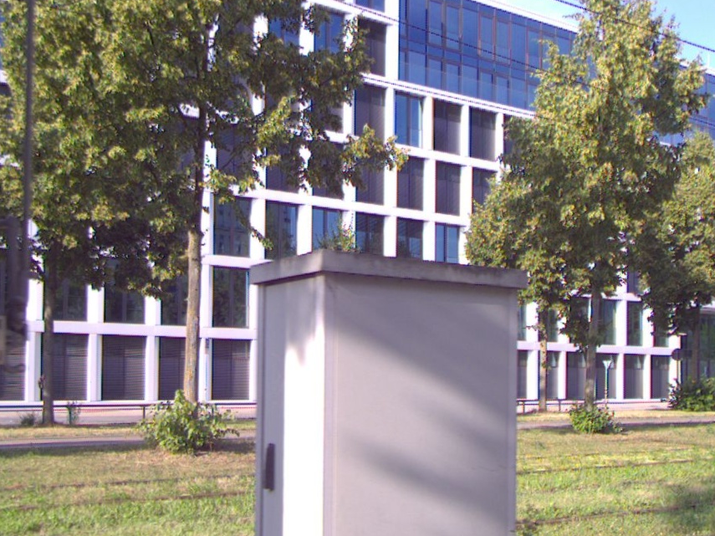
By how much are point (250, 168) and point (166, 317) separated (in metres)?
26.0

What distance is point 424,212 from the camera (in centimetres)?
4747

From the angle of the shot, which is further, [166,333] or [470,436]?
[166,333]

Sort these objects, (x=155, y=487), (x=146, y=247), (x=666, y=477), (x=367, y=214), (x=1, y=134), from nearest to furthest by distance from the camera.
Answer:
1. (x=1, y=134)
2. (x=155, y=487)
3. (x=666, y=477)
4. (x=146, y=247)
5. (x=367, y=214)

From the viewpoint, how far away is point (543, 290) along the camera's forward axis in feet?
109

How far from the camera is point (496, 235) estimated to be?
32.7 m

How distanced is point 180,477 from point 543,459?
586 cm

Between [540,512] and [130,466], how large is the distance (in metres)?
6.23

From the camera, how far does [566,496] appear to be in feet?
29.7

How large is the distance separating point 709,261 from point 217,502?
3791 cm

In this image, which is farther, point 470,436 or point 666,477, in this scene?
point 666,477

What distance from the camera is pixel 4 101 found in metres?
2.46

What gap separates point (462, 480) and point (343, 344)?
2.37ft

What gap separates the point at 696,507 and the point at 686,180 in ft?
111

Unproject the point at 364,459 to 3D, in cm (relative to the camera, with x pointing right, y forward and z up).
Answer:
(2, 284, -64)

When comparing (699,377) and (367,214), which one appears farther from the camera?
(367,214)

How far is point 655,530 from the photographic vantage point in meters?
7.30

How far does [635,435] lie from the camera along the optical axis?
18.0 metres

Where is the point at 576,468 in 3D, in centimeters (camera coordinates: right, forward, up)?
(301, 1136, -267)

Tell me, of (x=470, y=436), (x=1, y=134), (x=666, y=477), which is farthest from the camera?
(x=666, y=477)

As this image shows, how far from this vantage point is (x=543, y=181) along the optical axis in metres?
20.7

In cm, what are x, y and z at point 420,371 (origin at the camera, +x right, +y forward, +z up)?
(23, 301, -37)

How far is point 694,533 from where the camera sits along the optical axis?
23.2 ft
